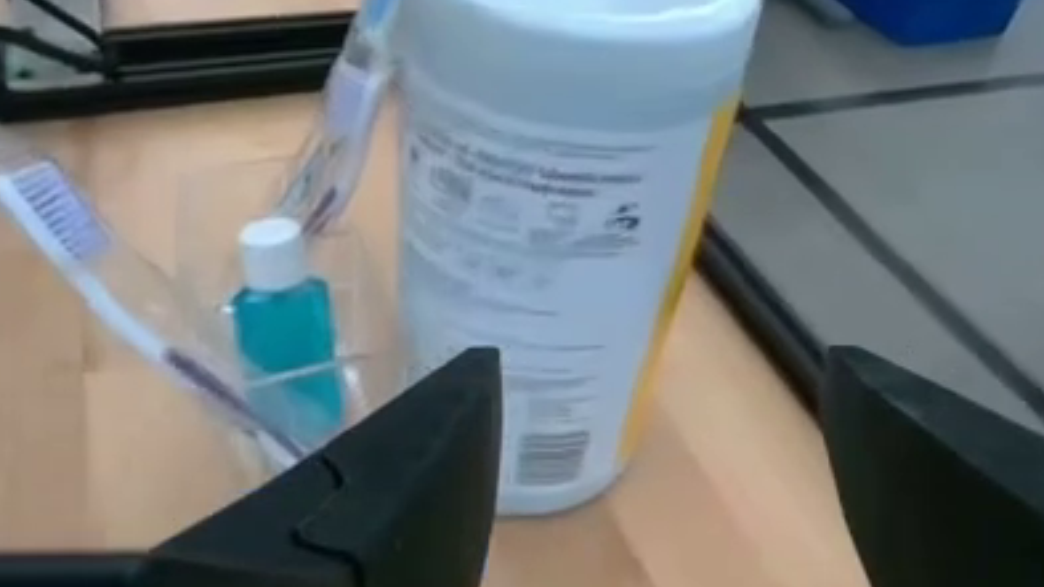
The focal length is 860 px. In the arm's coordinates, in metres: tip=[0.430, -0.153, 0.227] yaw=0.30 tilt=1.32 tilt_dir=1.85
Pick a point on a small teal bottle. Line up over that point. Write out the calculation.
Small teal bottle: pixel (285, 320)
Where the gripper would land: below the image
Error right in the image ≈ -0.104 m
Error up in the image ≈ 0.160 m
Image right, in the arm's axes = (cos(yaw), sin(yaw)) = (cos(0.30), sin(0.30)) = (0.955, 0.296)
Image up, in the arm's axes = (-sin(yaw), cos(yaw)) = (-0.296, 0.955)
Move = error right × image right + error up × image up = -0.104 × (0.955, 0.296) + 0.160 × (-0.296, 0.955) = (-0.147, 0.122) m
New position = tip + move = (0.430, -0.153) + (-0.147, 0.122) = (0.283, -0.031) m
Distance to move = √((-0.147)² + 0.122²) = 0.191 m
Lined up before the move (within 0.02 m)? 0.191 ≥ 0.02, so no
